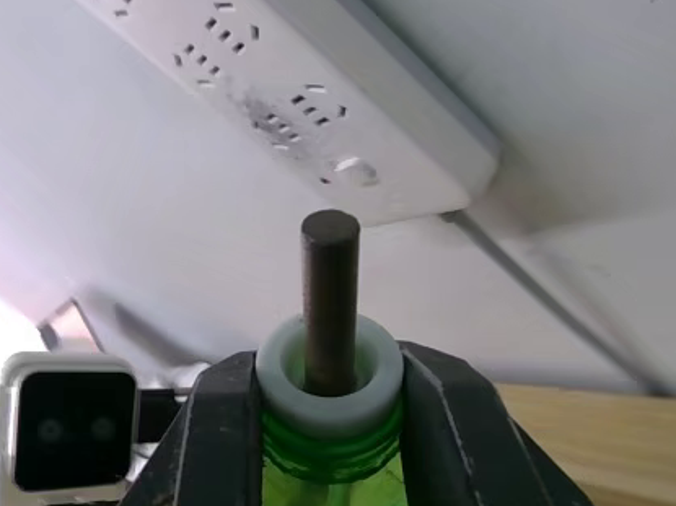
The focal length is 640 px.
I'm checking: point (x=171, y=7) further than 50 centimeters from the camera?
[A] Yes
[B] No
[B] No
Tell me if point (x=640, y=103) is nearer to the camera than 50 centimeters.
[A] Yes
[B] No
[A] Yes
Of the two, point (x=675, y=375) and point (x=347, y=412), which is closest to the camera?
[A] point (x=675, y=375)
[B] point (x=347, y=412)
[B] point (x=347, y=412)
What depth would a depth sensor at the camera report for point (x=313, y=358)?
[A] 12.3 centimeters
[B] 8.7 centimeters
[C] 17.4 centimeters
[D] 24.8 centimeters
[B] 8.7 centimeters
